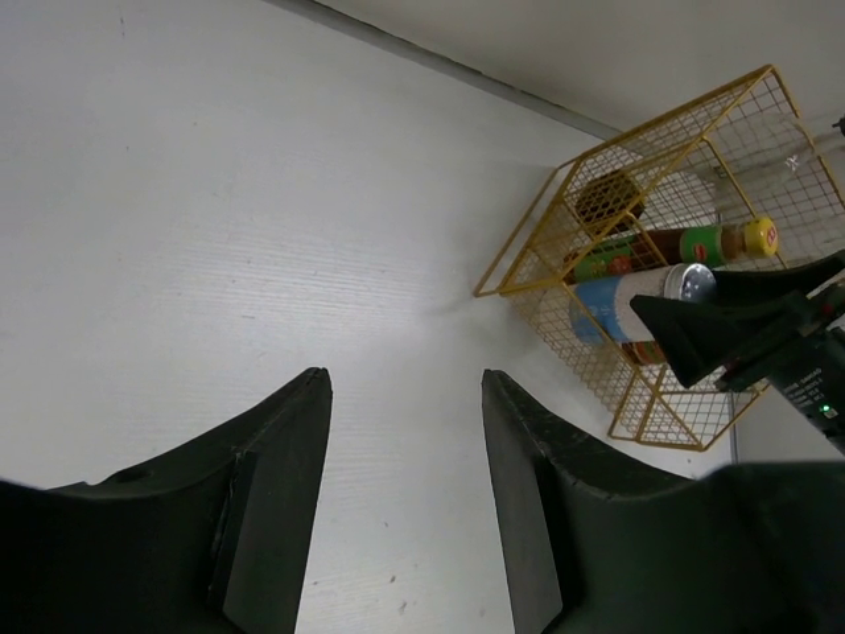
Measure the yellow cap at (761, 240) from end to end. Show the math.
Actual span ≈ 3.0 cm
Opposite edges: (761, 217), (761, 255)
Apparent span = 255 − 217 = 38 px
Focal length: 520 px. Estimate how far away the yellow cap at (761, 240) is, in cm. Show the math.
Distance from the camera = focal length × actual span / apparent span = 520 × 3.0 / 38 = 41.1 cm
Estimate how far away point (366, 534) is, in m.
0.432
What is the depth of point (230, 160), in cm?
40.3
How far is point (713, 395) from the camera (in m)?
0.741
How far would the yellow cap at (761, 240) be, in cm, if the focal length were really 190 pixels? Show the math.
Distance from the camera = focal length × actual span / apparent span = 190 × 3.0 / 38 = 15.0 cm
